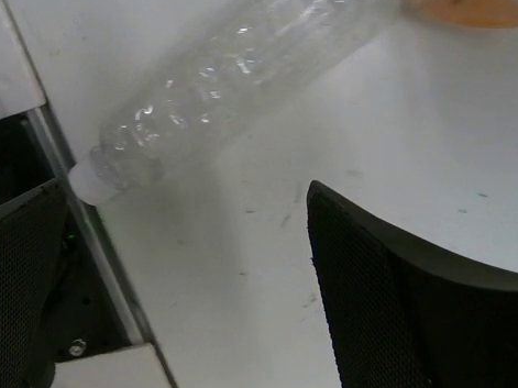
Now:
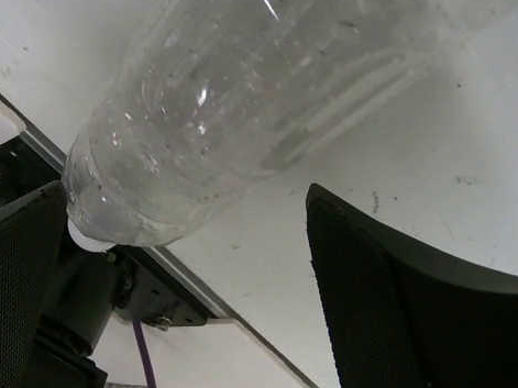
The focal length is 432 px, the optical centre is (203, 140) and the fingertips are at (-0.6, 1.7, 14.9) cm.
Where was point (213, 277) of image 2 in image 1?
[147, 282]
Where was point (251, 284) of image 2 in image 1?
[181, 290]
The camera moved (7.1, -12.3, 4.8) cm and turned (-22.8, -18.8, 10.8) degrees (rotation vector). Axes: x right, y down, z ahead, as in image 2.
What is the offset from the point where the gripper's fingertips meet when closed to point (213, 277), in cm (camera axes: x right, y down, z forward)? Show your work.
Match in image 1: (147, 282)
Lens distortion: small
With the camera's turn undone = (147, 282) rotated by (22.8, 18.8, -10.8) degrees = (301, 100)
Disparity in y = 100 - 277 = -177 px
Pixels from centre = 100 - 140 = -40 px
Depth = (focal length × move down - pixels from centre × move ahead) / disparity = (432 × (-12.3) - (-40) × 4.8) / (-177) = (-5313.6 - (-192)) / (-177) = -5121.6 / (-177) = 28.9 cm
Right of the camera = (x - centre x) × depth / focal length = (213 - 203) × 28.9 / 432 = 0.7 cm
Down from the camera = (y - centre y) × depth / focal length = (277 - 140) × 28.9 / 432 = 9.2 cm
From the fingertips = (right, down, depth) - fingertips = (0.7, 9.2, 28.9) - (-0.6, 1.7, 14.9) = (1.3, 7.5, 14.0) cm
Between the fingers? no
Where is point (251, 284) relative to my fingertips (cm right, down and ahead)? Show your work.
Match in image 1: (181, 290)
Lens distortion: small
With the camera's turn undone = (181, 290) rotated by (22.8, 18.8, -10.8) degrees = (337, 102)
Disparity in y = 102 - 284 = -182 px
Pixels from centre = 102 - 140 = -38 px
Depth = (focal length × move down - pixels from centre × move ahead) / disparity = (432 × (-12.3) - (-38) × 4.8) / (-182) = (-5313.6 - (-182.4)) / (-182) = -5131.2 / (-182) = 28.2 cm
Right of the camera = (x - centre x) × depth / focal length = (251 - 203) × 28.2 / 432 = 3.1 cm
Down from the camera = (y - centre y) × depth / focal length = (284 - 140) × 28.2 / 432 = 9.4 cm
From the fingertips = (right, down, depth) - fingertips = (3.1, 9.4, 28.2) - (-0.6, 1.7, 14.9) = (3.7, 7.7, 13.3) cm
Between the fingers? no
